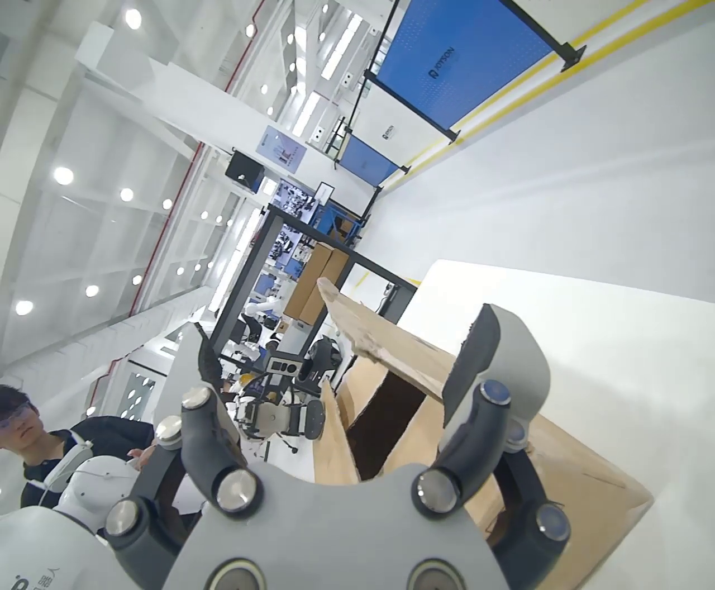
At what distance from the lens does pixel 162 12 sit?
2904 millimetres

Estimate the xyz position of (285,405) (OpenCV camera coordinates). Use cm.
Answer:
(-10.3, 17.3, 42.1)

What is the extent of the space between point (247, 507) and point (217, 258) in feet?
20.415

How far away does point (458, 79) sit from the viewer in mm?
2161

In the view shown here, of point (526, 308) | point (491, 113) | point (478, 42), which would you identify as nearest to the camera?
point (526, 308)

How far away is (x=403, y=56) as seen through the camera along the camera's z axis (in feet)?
7.158

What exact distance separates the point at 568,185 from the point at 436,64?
1.701m

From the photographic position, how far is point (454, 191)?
228.5 centimetres

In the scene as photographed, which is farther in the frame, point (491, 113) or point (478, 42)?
point (491, 113)

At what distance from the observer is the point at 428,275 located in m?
0.725

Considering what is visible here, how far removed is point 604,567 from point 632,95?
1766mm

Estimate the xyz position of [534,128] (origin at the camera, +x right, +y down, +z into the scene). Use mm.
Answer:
(1180, -1073, 1657)

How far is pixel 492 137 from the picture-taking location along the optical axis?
2125mm

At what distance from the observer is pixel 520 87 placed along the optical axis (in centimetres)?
206.1

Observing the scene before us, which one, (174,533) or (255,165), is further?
(255,165)

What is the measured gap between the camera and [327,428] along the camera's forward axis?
387 millimetres

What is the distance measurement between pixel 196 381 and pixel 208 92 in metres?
4.626

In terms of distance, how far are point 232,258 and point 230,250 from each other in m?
0.180

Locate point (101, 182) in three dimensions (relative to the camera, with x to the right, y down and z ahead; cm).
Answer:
(-331.4, -149.5, 338.3)

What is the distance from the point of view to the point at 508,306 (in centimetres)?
42.1

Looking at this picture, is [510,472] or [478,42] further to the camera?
[478,42]

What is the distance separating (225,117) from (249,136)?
15.02 inches

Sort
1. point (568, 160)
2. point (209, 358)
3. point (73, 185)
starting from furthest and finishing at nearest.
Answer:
point (73, 185)
point (568, 160)
point (209, 358)
